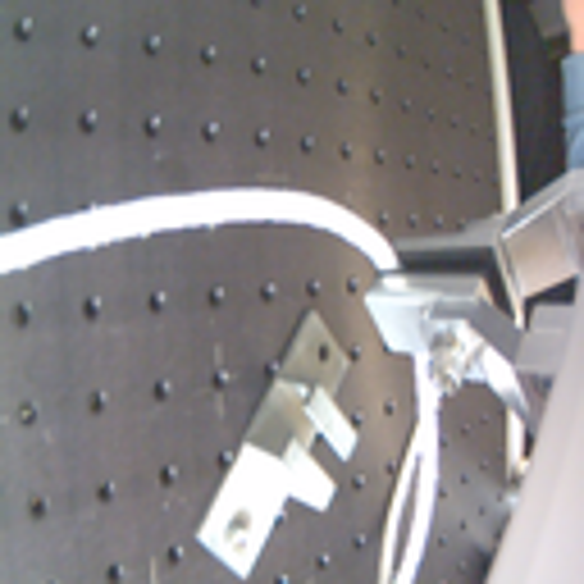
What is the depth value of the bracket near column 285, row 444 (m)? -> Roughly 0.185 m.
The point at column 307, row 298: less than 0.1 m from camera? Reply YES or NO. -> NO.
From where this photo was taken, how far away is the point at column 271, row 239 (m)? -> Close to 0.214 m.
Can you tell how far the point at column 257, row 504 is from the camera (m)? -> Roughly 0.203 m.
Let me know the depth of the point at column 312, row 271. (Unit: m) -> The depth is 0.227 m.
